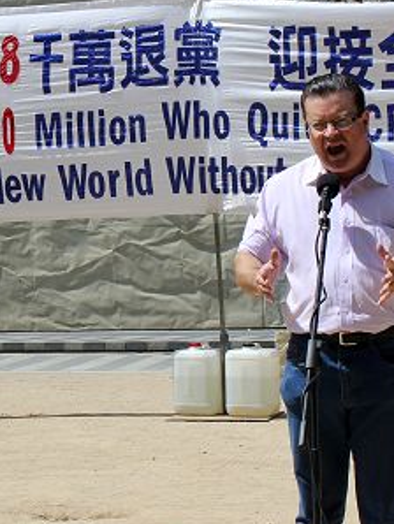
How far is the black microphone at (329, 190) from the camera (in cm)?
482.4
